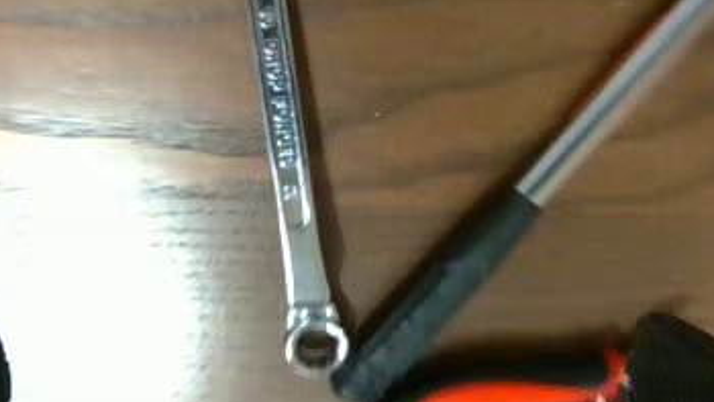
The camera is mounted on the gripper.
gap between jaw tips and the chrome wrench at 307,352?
10.4 centimetres
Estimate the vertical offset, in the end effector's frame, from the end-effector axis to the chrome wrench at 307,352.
down 7.0 centimetres
